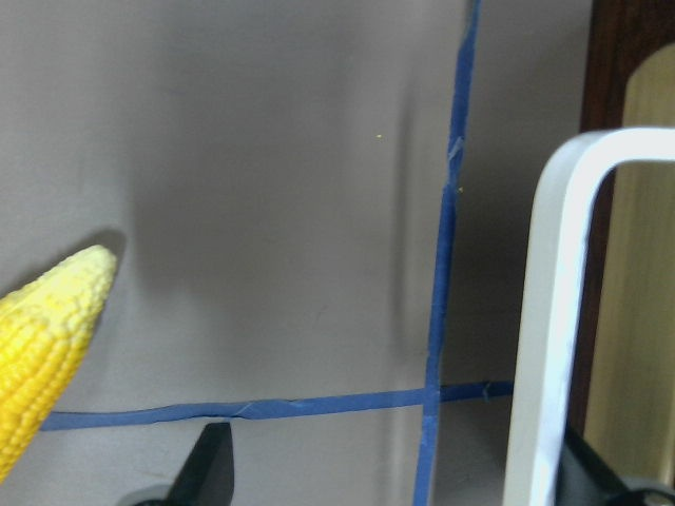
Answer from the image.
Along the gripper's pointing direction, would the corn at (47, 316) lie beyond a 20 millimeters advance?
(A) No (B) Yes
(B) Yes
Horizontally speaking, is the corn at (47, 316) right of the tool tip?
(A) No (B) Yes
(A) No
